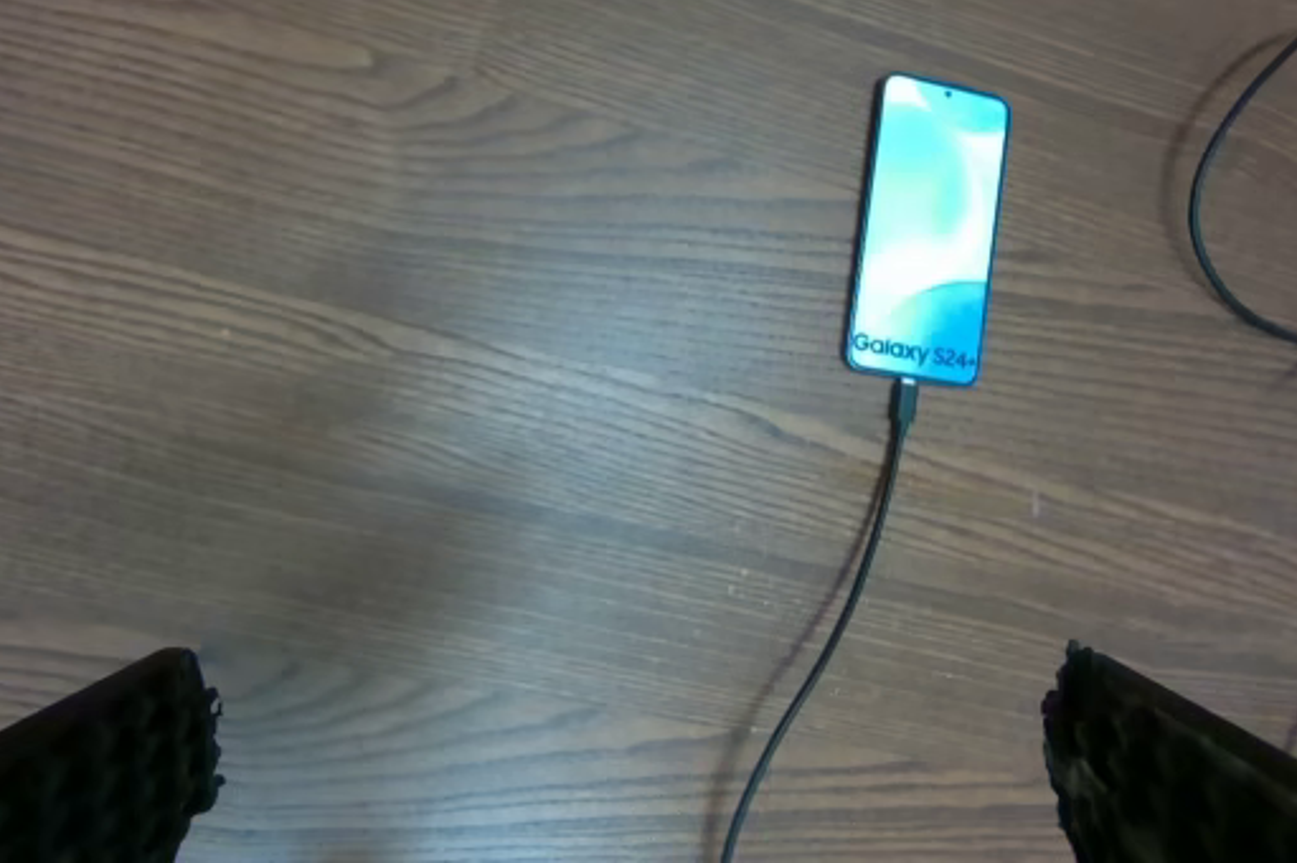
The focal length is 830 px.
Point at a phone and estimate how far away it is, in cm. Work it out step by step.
Position in the image: (925, 250)
Endpoints: (910, 376), (946, 84)
Span in pixels = sqrt((946 - 910)^2 + (376 - 84)^2) = 294 px
Real span: about 15.6 cm
Distance from the camera = focal length * real span / span in pixels = 830 * 15.6 / 294 = 44.0 cm
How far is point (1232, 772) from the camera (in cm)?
6.9
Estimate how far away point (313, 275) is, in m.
0.380
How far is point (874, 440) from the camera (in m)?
0.432
